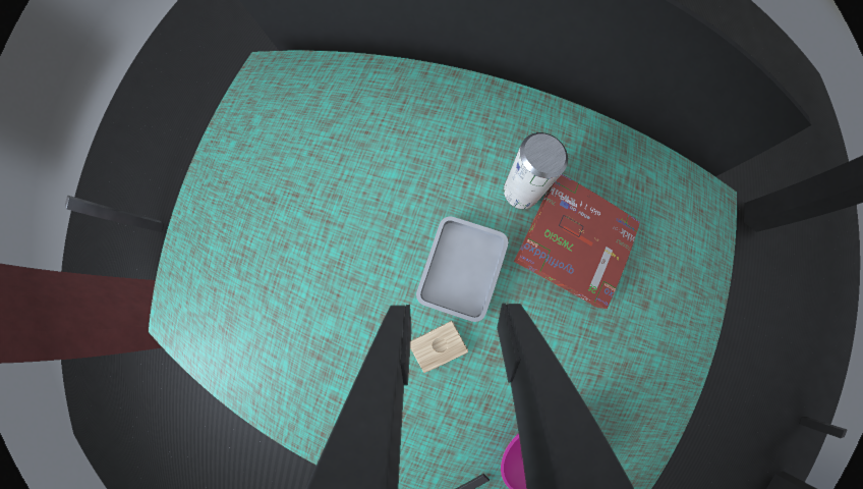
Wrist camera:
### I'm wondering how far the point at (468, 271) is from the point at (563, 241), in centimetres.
13.4

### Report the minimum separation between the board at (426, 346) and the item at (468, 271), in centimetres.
0.9

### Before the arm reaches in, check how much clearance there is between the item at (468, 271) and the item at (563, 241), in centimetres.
1.7

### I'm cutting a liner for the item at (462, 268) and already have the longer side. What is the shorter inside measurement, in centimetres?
8.4

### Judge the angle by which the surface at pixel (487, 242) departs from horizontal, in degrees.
0

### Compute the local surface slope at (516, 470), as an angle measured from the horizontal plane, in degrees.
43

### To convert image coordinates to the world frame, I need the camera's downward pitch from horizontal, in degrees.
80

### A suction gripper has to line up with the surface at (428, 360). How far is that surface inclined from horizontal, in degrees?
0

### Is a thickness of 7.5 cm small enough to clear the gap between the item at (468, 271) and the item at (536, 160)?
nope

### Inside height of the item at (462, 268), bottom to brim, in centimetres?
1.5

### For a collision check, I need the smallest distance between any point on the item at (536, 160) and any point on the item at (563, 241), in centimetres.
0.7

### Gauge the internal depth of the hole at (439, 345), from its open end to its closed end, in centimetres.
0.4

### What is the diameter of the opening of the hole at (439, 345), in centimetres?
2.1

